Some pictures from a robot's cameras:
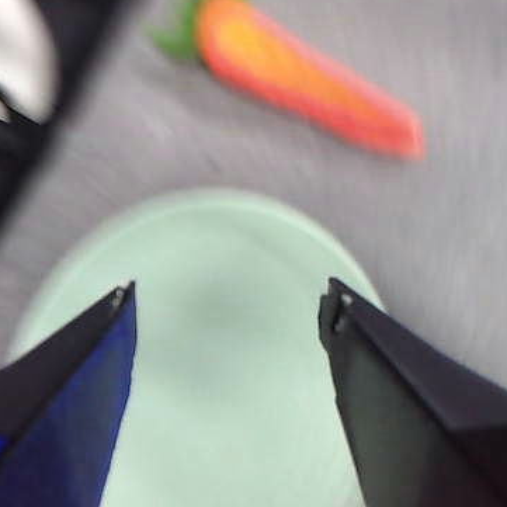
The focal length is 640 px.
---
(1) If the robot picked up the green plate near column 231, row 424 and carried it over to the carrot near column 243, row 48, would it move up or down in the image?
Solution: up
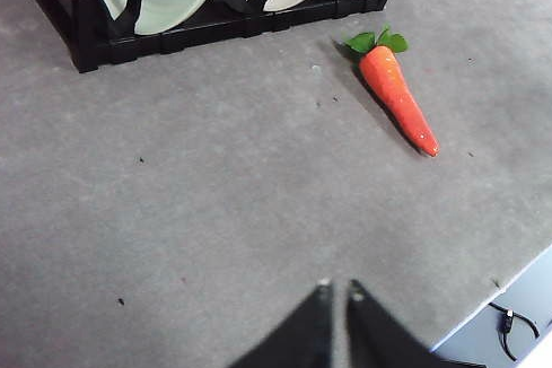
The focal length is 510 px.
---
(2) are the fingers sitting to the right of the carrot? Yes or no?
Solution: no
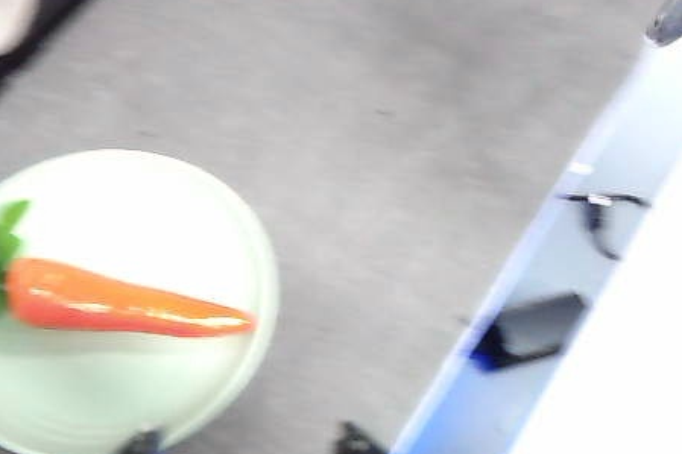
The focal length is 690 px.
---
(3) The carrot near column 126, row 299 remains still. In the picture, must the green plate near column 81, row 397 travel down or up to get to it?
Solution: up
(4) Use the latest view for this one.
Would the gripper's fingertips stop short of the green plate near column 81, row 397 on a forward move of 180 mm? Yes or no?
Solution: yes
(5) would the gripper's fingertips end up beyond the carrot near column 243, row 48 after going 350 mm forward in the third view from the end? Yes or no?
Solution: yes
